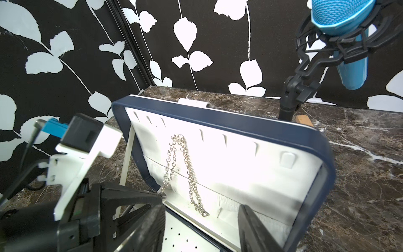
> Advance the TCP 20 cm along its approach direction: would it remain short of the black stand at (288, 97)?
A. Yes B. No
B
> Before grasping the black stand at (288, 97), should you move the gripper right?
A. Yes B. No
A
